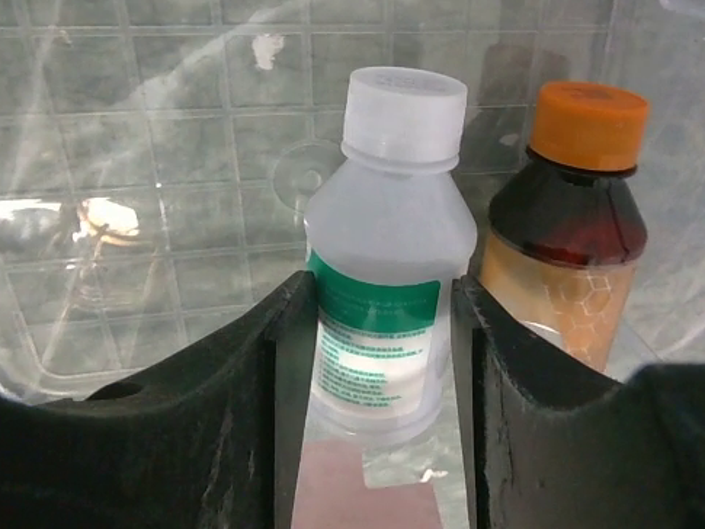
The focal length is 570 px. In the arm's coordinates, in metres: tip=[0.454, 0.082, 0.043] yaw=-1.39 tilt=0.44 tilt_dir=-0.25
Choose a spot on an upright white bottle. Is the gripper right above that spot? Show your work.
Upright white bottle: pixel (387, 249)
Where the gripper would land: (395, 278)
Offset right in the image ≈ -0.004 m
Offset up in the image ≈ 0.017 m
Image right, in the arm's axes = (cos(yaw), sin(yaw)) = (cos(-1.39), sin(-1.39)) = (0.180, -0.984)
Image up, in the arm's axes = (-sin(yaw), cos(yaw)) = (0.984, 0.180)
Move = offset right × image right + offset up × image up = -0.004 × (0.180, -0.984) + 0.017 × (0.984, 0.180) = (0.016, 0.007) m
Target = tip + move = (0.454, 0.082) + (0.016, 0.007) = (0.470, 0.089) m
Length of the move = √(0.016² + 0.007²) = 0.017 m
Lined up (within 0.02 m)? 0.017 < 0.02, so yes
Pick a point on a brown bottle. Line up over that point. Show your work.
Brown bottle: pixel (566, 249)
Where the gripper would land: (395, 278)
Offset right in the image ≈ 0.045 m
Offset up in the image ≈ 0.007 m
Image right, in the arm's axes = (cos(yaw), sin(yaw)) = (cos(-1.39), sin(-1.39)) = (0.180, -0.984)
Image up, in the arm's axes = (-sin(yaw), cos(yaw)) = (0.984, 0.180)
Move = offset right × image right + offset up × image up = 0.045 × (0.180, -0.984) + 0.007 × (0.984, 0.180) = (0.015, -0.043) m
Target = tip + move = (0.454, 0.082) + (0.015, -0.043) = (0.469, 0.039) m
Length of the move = √(0.015² + (-0.043)²) = 0.046 m
Already lined up (within 0.02 m)? 0.046 ≥ 0.02, so no
